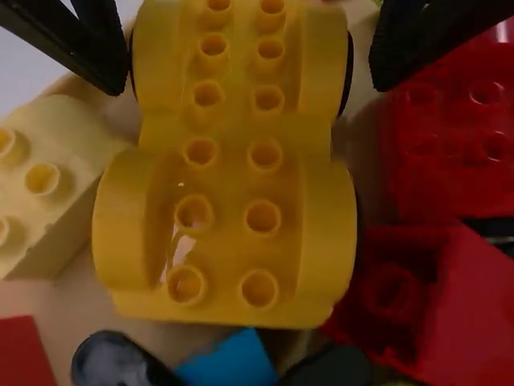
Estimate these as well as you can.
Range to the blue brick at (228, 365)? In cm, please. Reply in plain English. The estimated depth of the blue brick at (228, 365) from the camera is 6.8 cm.
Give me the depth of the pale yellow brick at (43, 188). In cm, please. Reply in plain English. The distance from the camera to the pale yellow brick at (43, 188) is 7.7 cm.
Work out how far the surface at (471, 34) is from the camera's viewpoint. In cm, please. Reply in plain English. The picture puts the surface at (471, 34) at a depth of 6.1 cm.
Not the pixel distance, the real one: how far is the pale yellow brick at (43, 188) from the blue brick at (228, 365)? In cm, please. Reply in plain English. The blue brick at (228, 365) lies at a distance from the pale yellow brick at (43, 188) of about 6.1 cm.
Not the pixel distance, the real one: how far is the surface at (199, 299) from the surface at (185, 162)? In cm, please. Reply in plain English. The straight-line distance between the surface at (199, 299) and the surface at (185, 162) is 3.2 cm.
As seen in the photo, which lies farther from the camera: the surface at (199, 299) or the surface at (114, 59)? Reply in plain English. In this photo, of the surface at (199, 299) and the surface at (114, 59), the more distant one is the surface at (114, 59).
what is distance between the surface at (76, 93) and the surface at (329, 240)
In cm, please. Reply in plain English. The surface at (329, 240) lies at a distance from the surface at (76, 93) of about 9.1 cm.
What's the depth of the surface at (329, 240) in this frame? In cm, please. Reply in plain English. The camera sees the surface at (329, 240) at a depth of 6.4 cm.
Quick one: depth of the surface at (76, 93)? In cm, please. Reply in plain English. From the viewpoint of this photo, the surface at (76, 93) is 10.1 cm away.
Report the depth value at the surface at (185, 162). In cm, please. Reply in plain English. From where the picture was taken, the surface at (185, 162) is about 7.7 cm away.
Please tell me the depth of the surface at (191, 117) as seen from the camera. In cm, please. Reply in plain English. The estimated depth of the surface at (191, 117) from the camera is 8.3 cm.
